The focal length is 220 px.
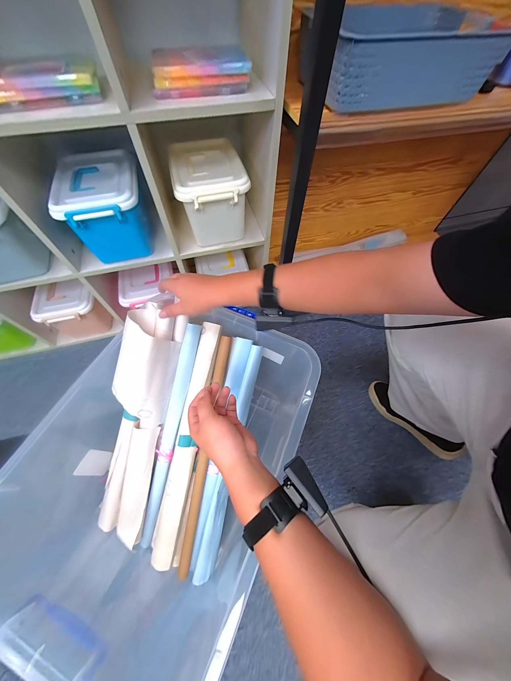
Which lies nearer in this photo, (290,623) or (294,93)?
(290,623)

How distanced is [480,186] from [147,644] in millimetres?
1971

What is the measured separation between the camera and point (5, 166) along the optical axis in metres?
0.497

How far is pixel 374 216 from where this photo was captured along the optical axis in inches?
39.96

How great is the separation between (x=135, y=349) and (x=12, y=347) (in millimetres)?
787

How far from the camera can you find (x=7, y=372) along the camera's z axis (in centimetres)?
89.4

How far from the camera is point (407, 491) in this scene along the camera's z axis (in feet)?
2.321

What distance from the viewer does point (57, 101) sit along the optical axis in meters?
0.412

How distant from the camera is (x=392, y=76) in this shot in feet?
1.368

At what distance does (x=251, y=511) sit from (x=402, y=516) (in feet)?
0.840

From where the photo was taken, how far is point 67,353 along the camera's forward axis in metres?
0.938

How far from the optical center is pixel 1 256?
22.87 inches

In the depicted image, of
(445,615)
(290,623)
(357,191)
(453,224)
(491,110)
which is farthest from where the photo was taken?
(453,224)

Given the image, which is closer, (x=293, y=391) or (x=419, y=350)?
(x=419, y=350)

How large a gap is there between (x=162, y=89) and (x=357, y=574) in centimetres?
82.2

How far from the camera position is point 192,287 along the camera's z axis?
0.433 metres

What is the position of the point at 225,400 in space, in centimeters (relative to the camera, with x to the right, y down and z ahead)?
(-5.3, 10.8, 40.1)

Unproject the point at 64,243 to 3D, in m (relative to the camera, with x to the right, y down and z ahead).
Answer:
(-0.542, -0.276, 0.638)

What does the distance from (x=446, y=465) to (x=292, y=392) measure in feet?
1.824

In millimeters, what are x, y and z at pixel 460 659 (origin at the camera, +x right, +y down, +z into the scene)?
(205, 318, 224)

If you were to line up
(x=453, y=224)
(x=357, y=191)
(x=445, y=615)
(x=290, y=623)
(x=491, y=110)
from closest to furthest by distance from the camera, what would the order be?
(x=290, y=623)
(x=445, y=615)
(x=491, y=110)
(x=357, y=191)
(x=453, y=224)

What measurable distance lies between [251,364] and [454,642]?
46.4 centimetres

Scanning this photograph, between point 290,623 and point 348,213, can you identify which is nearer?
point 290,623
